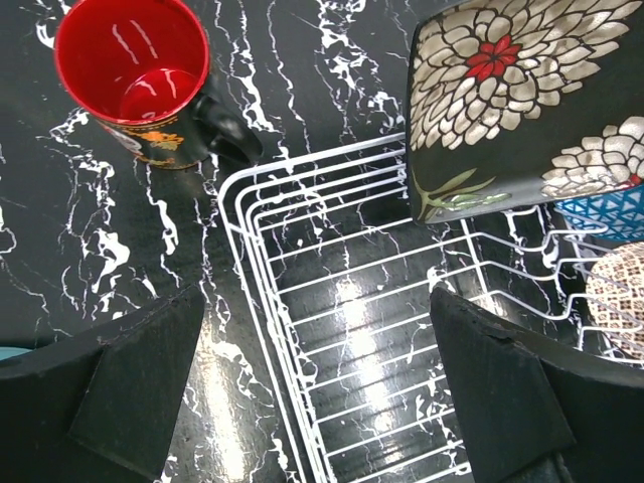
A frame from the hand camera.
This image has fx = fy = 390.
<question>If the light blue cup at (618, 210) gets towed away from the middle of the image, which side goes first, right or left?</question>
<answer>right</answer>
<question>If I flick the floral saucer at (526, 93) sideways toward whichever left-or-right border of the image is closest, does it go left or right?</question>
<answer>right</answer>
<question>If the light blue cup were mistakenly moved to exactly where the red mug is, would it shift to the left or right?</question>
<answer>left</answer>
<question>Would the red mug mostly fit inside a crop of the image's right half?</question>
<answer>no</answer>
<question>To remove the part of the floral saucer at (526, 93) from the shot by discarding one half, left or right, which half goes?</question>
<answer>right</answer>
